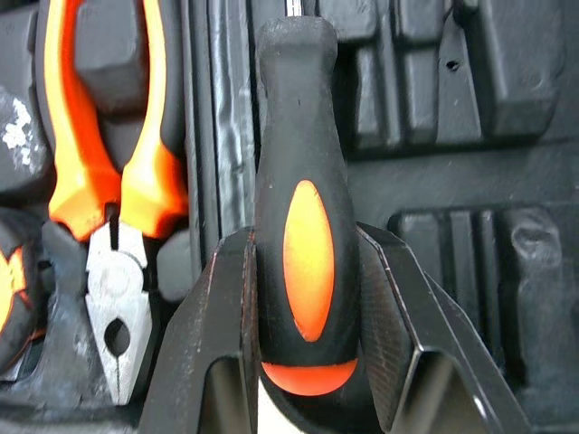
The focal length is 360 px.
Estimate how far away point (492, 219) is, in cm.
10.4
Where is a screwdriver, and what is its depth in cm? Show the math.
Pixel: (307, 227)
Endpoints: (256, 199), (349, 196)
Size in pixels = sqrt((349 - 256)**2 + (199 - 196)**2) = 93 px
Actual size ~ 2.1 cm
Distance from the camera = focal length * actual size / size in pixels = 360 * 2.1 / 93 = 8.1 cm
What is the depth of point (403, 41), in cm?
10.6
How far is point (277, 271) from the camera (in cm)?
7.5
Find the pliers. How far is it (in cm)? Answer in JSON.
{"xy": [63, 136], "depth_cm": 11.9}
